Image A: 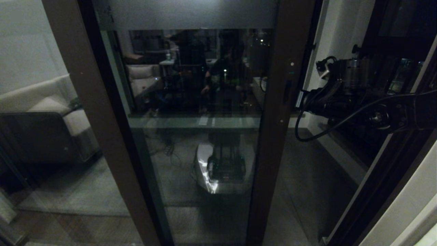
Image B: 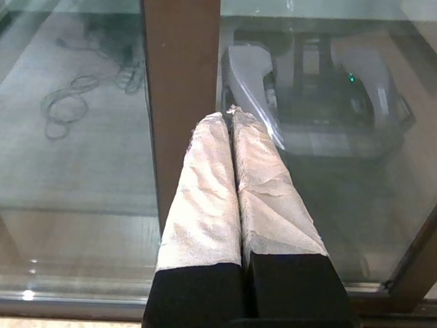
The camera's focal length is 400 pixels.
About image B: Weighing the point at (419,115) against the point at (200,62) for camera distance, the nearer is the point at (200,62).
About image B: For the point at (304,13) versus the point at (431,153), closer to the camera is the point at (304,13).
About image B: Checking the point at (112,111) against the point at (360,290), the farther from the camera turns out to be the point at (360,290).
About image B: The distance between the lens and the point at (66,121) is 57.3 centimetres.
